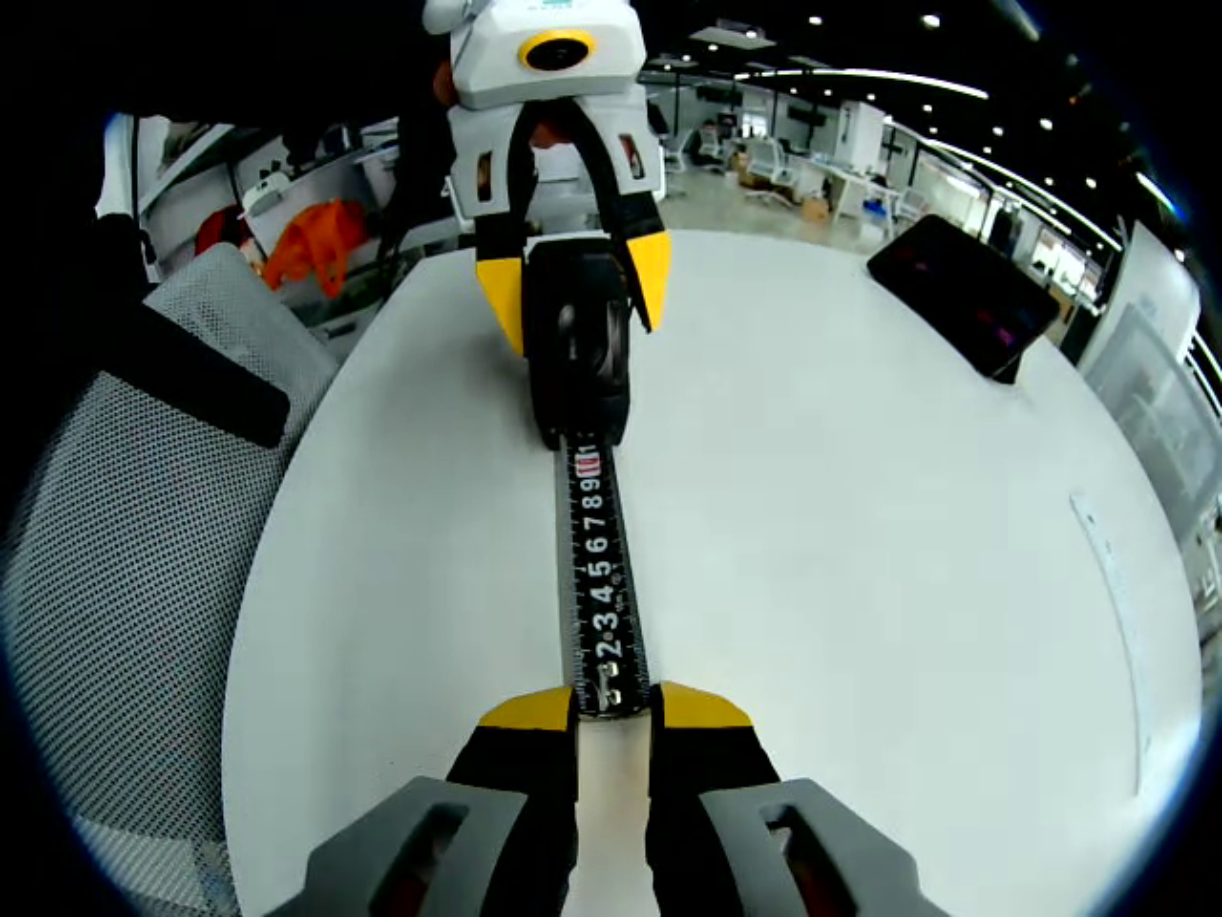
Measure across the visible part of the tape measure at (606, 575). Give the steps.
True size ≈ 2.4 cm
Endpoints: (565, 582), (631, 572)
Apparent size = √((631 − 565)² + (582 − 572)²) = 67 px
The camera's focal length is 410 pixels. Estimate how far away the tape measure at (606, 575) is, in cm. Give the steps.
Distance = focal length × true size / apparent size = 410 × 2.4 / 67 = 14.7 cm
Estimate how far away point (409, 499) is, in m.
0.18
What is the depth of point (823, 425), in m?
0.21
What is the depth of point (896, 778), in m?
0.10
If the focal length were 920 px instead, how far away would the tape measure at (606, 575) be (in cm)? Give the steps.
Distance = focal length × true size / apparent size = 920 × 2.4 / 67 = 33.0 cm
